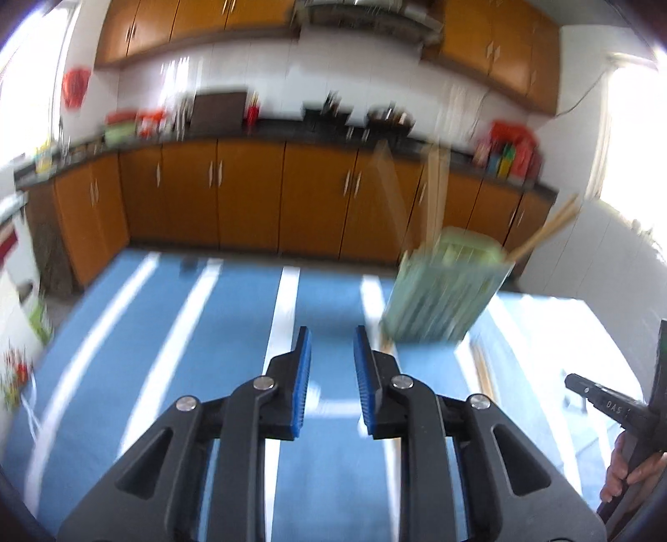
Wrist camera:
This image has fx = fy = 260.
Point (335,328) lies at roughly 0.3 m from the camera.
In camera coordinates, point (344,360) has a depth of 0.3 m.
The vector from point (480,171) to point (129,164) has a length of 2.2 m.
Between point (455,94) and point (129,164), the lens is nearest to point (129,164).
